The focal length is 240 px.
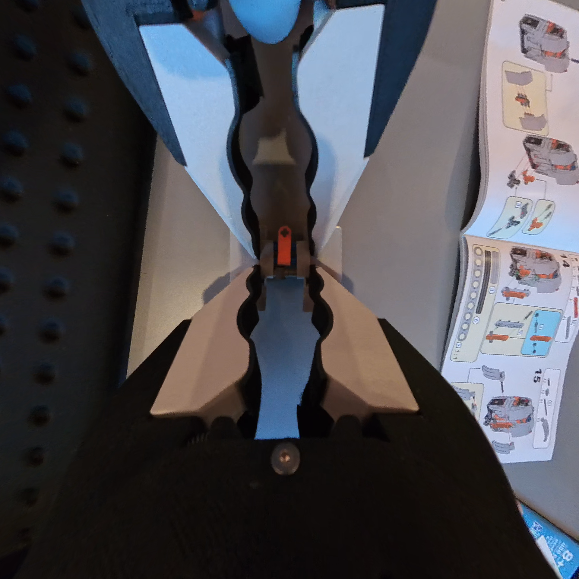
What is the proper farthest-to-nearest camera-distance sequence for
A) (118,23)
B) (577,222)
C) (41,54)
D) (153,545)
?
(577,222)
(41,54)
(118,23)
(153,545)

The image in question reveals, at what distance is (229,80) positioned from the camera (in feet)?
0.259

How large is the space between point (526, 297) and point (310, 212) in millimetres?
192

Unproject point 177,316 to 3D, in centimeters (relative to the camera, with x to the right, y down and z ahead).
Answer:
(-7.1, 1.7, 15.3)

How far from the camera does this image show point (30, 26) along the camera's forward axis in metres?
0.112

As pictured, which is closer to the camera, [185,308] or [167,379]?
[167,379]

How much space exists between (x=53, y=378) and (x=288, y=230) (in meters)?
0.146

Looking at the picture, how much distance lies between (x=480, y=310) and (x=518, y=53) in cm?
19.3

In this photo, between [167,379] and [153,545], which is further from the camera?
[167,379]

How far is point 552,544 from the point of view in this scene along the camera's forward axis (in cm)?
21.8

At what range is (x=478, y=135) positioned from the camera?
7.19 inches

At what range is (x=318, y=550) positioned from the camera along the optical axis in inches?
1.54

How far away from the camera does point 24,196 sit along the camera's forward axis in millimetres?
117

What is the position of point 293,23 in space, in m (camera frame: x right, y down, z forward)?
(0.001, -0.096, 0.088)

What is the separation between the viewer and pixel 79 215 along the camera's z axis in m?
0.122

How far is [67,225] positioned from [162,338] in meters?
0.076

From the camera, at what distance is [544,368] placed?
207mm

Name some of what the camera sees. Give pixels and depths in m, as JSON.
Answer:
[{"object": "black perforated panel", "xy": [47, 219], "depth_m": 0.119}, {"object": "orange beam", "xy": [284, 247], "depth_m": 0.142}]
